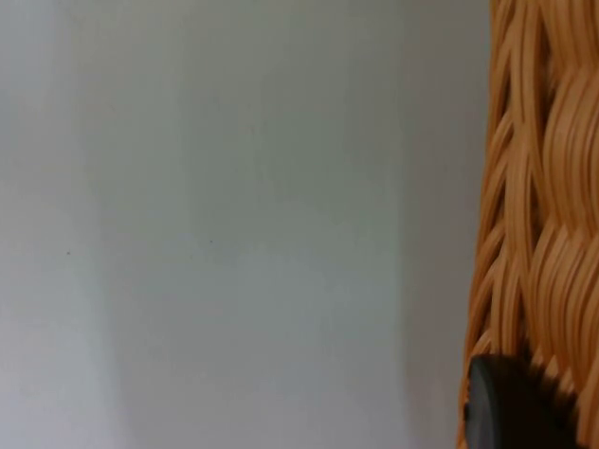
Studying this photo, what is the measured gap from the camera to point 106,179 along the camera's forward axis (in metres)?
0.195

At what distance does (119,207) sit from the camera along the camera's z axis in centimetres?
19.8

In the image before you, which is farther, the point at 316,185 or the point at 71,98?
the point at 316,185

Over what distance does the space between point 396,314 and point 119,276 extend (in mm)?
116

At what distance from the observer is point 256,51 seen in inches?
8.26

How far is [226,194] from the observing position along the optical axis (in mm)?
212

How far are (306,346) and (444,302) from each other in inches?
2.67

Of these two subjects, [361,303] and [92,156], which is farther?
[361,303]

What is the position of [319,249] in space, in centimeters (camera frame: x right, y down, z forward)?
(0.8, 1.0, 23.0)

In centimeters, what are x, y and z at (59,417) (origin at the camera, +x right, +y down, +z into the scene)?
(-8.2, 6.6, 19.9)

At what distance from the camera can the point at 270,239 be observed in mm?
221

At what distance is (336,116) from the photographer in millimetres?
226

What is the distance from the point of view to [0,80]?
0.180 metres

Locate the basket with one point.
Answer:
[540, 188]

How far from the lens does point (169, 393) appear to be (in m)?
0.213

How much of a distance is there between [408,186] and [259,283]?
75 millimetres

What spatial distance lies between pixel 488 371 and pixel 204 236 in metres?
0.118
